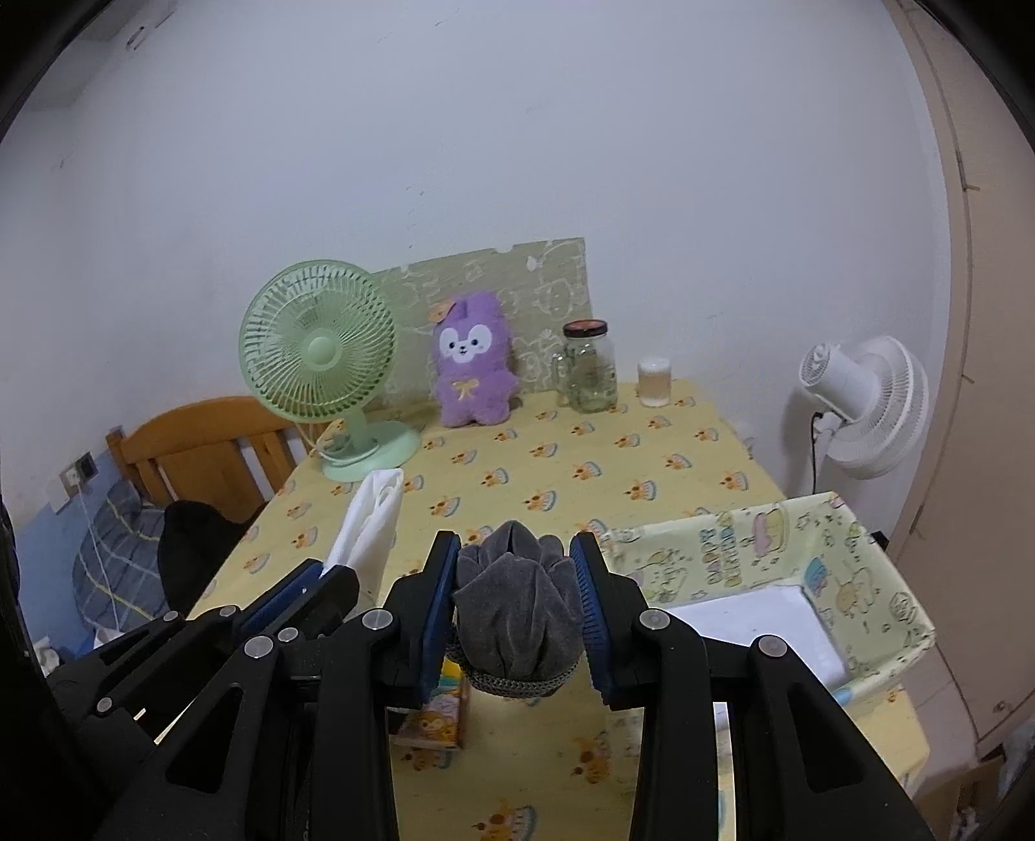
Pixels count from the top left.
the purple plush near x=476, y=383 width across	12 centimetres
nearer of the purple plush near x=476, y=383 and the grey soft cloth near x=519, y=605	the grey soft cloth
